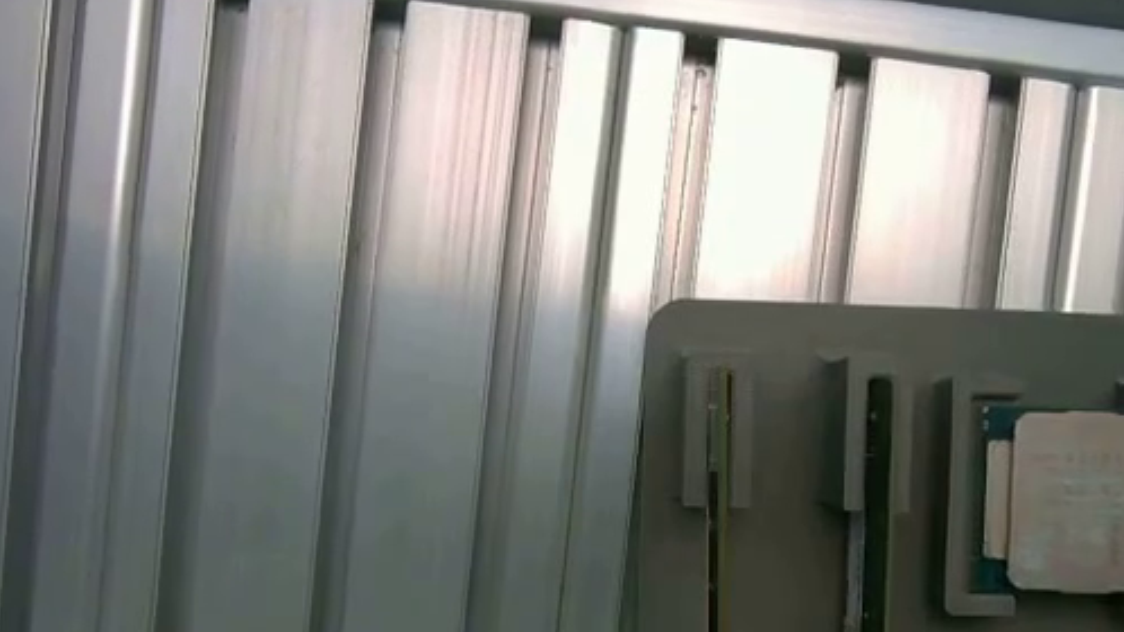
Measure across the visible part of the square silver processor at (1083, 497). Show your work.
Physical size ≈ 4.3 cm
Opposite edges: (1080, 593), (1087, 412)
Apparent size = √((1087 - 1080)² + (593 - 412)²) = 181 px
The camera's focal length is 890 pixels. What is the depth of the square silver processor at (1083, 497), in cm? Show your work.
Distance from the camera = focal length × physical size / apparent size = 890 × 4.3 / 181 = 21.1 cm
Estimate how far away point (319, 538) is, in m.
0.23
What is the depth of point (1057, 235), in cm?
23.3
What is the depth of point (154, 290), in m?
0.23
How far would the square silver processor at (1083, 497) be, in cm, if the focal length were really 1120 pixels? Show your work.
Distance from the camera = focal length × physical size / apparent size = 1120 × 4.3 / 181 = 26.6 cm
